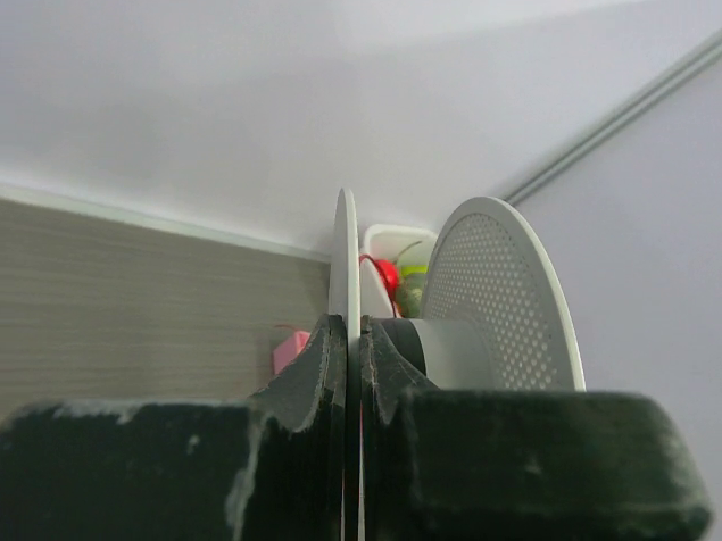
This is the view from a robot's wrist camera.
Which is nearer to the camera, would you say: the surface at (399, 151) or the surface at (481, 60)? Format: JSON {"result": "surface at (481, 60)"}
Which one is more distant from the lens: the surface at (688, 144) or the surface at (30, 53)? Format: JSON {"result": "surface at (688, 144)"}
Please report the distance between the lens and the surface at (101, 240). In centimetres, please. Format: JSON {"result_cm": 64.4}
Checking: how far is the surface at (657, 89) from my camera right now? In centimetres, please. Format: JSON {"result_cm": 82.7}
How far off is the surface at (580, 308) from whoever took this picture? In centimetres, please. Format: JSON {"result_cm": 88.5}
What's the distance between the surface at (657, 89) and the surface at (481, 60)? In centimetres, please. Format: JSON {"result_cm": 40.4}
